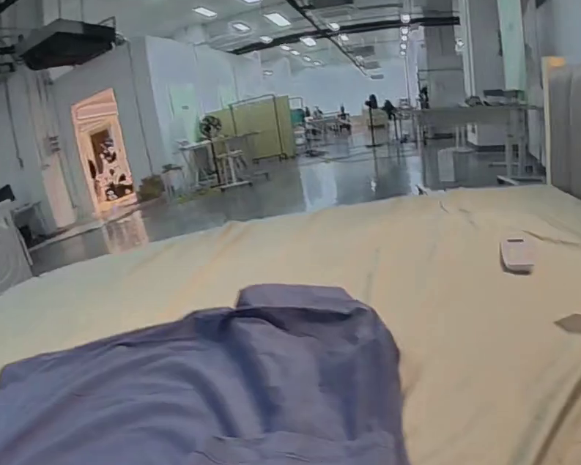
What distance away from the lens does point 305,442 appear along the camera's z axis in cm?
29.9

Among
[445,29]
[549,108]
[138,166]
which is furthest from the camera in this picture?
[138,166]

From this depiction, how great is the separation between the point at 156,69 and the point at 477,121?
591.6cm

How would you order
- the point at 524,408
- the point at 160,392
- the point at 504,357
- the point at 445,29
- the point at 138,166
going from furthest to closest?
the point at 138,166
the point at 445,29
the point at 160,392
the point at 504,357
the point at 524,408

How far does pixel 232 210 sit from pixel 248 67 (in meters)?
4.183

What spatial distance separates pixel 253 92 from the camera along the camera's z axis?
7.611 meters

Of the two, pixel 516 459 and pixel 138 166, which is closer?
pixel 516 459

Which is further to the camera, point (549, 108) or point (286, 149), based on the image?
point (286, 149)

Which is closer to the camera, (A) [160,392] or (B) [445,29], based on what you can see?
(A) [160,392]

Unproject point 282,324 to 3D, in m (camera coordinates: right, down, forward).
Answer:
(-0.011, 0.109, 0.497)

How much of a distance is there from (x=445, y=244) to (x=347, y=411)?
456 millimetres

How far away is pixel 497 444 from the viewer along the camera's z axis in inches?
10.13

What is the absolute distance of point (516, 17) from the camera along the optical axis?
10.976 feet

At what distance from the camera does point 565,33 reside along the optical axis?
2.747m

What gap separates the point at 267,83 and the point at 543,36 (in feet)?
16.728

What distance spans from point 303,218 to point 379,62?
6895 mm

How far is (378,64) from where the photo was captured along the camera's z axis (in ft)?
23.478

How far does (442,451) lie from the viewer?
0.269 metres

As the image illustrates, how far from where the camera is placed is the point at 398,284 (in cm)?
58.6

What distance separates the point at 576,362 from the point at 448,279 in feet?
0.844

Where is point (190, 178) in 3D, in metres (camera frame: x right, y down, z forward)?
(-1.662, -0.939, 6.922)

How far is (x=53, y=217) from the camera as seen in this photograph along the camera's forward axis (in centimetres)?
734.2

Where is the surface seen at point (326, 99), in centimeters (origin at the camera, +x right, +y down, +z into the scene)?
(53.8, -243.9, 749.0)
